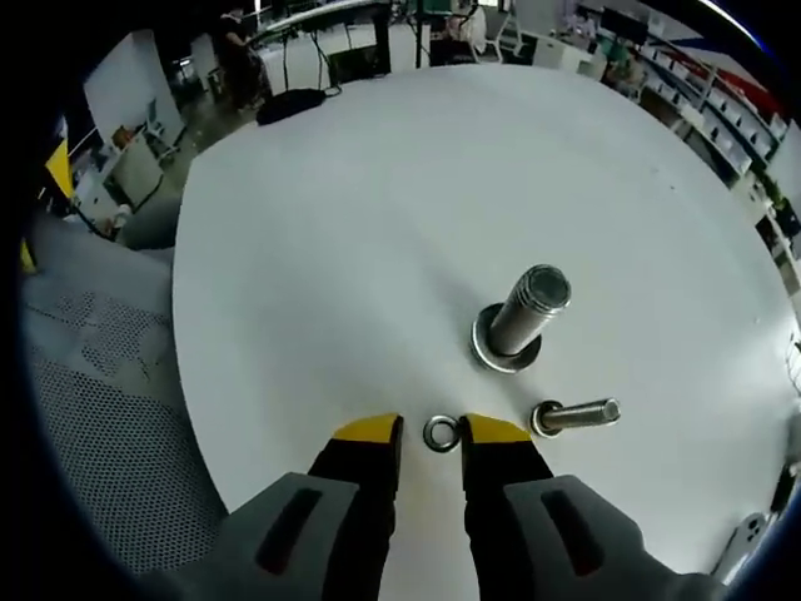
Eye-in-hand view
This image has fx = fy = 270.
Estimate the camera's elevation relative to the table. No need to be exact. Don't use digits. fourteen centimetres
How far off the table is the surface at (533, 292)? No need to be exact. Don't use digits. seven centimetres
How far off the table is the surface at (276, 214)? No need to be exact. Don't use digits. zero centimetres
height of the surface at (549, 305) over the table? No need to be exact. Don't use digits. seven centimetres
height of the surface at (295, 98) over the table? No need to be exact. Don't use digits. two centimetres
